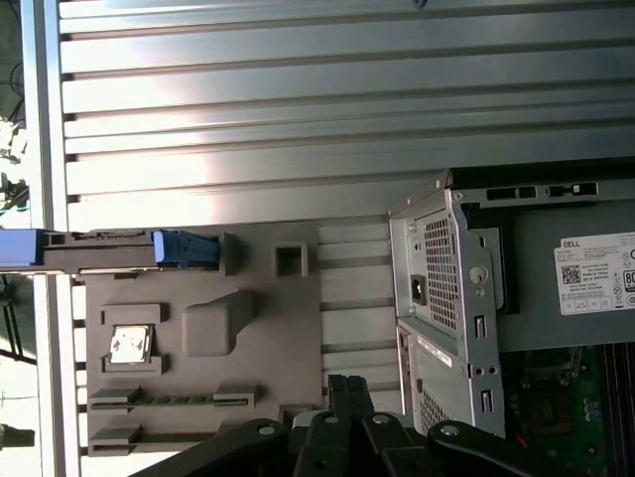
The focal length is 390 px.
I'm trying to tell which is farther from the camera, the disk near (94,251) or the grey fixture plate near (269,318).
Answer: The grey fixture plate.
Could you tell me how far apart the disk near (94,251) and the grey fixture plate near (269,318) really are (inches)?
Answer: About 7.1 inches.
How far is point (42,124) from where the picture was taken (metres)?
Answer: About 0.378 metres.
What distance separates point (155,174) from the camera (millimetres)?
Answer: About 376 millimetres.
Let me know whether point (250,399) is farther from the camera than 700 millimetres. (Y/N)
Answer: N.
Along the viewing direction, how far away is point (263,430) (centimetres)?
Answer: About 10.4 centimetres.
